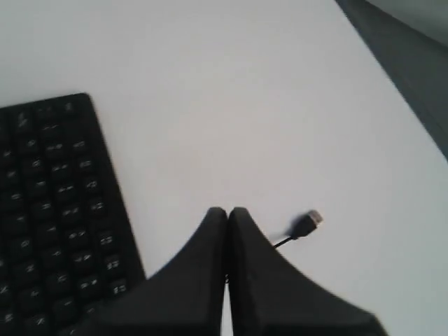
**Question:** please estimate depth for the plug seen at x=308, y=225
(Unit: centimeters) Just the number.
**Answer:** 32.8

**Question:** How big is the gap between the gripper tips and the keyboard seen at x=57, y=210 in centimeters? Just the number.
**Answer:** 19.9

